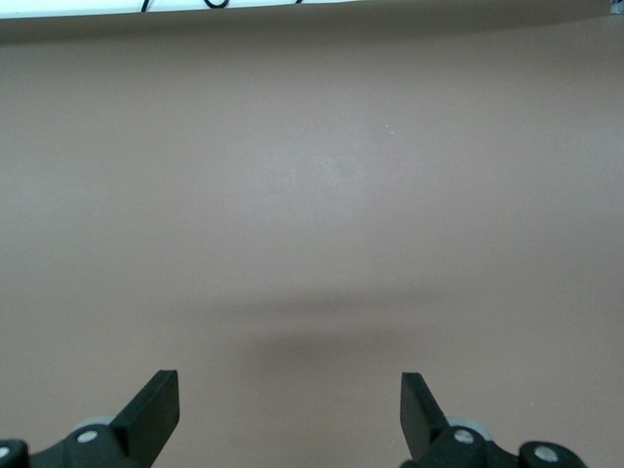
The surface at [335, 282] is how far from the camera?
Looks like 56.9 centimetres.
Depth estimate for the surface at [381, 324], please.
Its depth is about 57.2 centimetres.
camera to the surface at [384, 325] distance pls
57.2 centimetres.
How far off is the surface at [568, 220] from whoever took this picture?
I'd estimate 56.2 centimetres.
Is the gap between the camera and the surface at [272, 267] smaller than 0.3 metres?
no
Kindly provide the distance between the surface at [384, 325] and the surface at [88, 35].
approx 62.9 centimetres
